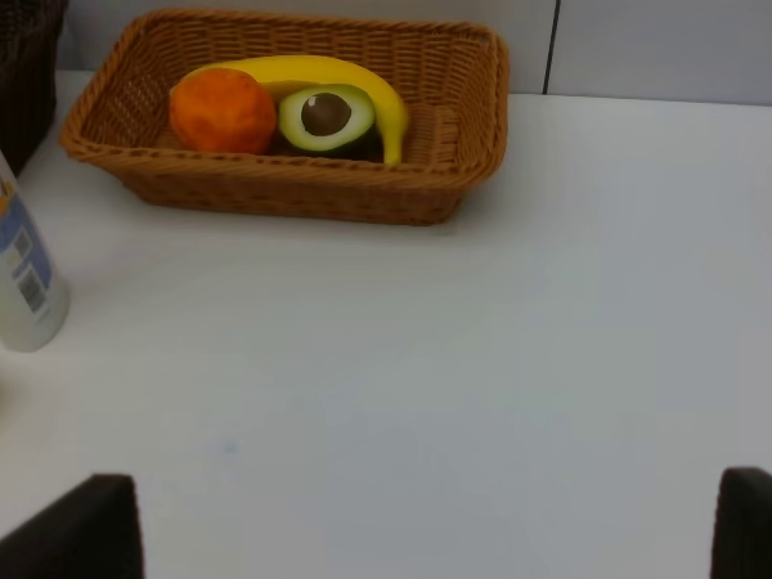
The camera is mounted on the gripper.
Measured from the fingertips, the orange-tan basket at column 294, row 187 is 16.8 inches away.
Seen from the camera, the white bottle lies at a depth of 17.7 inches.
